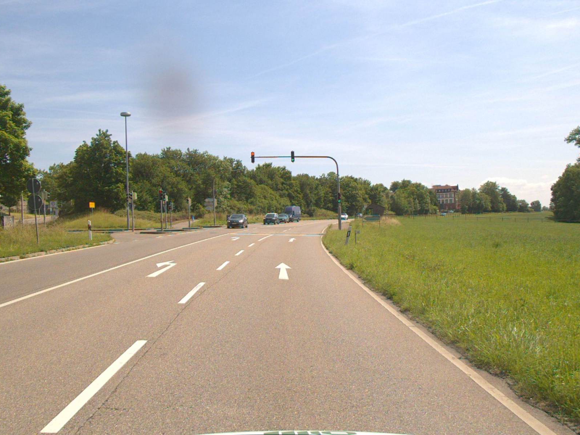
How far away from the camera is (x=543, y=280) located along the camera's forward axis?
12.7 metres

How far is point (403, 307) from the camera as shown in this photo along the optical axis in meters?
9.91

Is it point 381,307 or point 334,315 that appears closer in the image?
point 334,315

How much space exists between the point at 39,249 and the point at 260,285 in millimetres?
12263

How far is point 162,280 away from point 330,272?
4788 millimetres

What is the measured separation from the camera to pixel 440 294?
10.1 meters

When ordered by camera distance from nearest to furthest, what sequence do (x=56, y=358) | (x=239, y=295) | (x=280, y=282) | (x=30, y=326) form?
1. (x=56, y=358)
2. (x=30, y=326)
3. (x=239, y=295)
4. (x=280, y=282)

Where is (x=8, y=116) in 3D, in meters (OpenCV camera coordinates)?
(-17.83, -6.07, 36.68)

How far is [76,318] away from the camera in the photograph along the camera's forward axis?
8565mm

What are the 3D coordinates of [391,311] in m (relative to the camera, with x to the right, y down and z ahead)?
(1.68, 1.48, 9.74)

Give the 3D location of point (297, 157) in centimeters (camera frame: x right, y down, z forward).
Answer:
(64, -476, 4866)

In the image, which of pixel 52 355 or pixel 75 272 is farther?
pixel 75 272

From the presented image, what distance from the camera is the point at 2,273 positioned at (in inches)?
588

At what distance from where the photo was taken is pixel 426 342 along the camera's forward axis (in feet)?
23.9

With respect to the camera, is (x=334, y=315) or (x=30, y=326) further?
(x=334, y=315)

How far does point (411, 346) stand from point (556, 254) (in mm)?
12981

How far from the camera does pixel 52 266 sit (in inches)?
671

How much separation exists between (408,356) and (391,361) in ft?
1.51

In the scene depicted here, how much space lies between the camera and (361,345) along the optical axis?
7.05 m

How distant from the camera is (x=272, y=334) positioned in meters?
7.59

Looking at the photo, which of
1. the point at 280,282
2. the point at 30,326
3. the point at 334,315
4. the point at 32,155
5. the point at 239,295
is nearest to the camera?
the point at 30,326

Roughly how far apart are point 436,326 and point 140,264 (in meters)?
11.5

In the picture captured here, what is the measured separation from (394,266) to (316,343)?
323 inches
